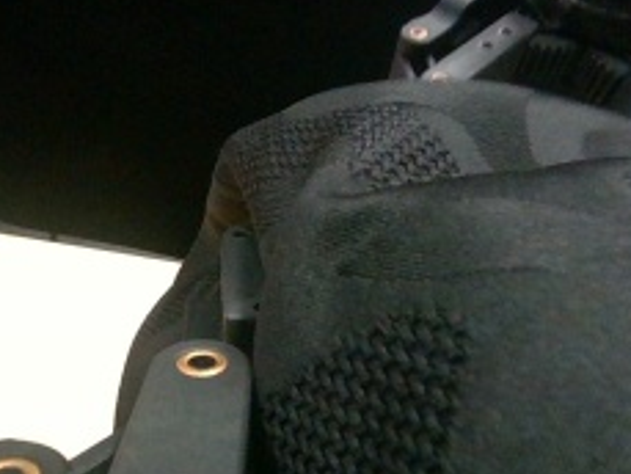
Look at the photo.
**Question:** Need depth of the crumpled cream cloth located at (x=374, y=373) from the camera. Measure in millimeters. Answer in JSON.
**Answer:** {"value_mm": null}

**Question:** Find the fabric and give the pixel. Answer in JSON.
**Answer:** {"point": [519, 373]}

